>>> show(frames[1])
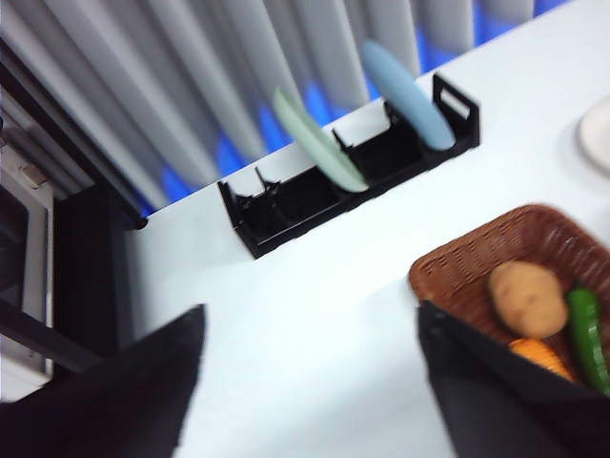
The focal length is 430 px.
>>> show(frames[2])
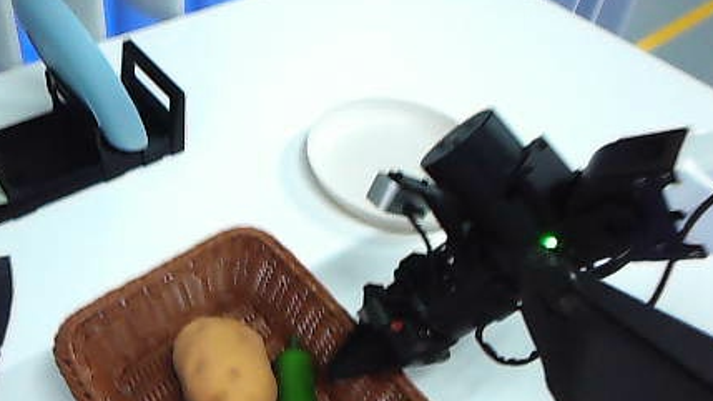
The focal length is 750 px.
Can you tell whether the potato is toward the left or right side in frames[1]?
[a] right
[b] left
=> a
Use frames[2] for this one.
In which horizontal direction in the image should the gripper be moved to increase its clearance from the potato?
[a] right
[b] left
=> a
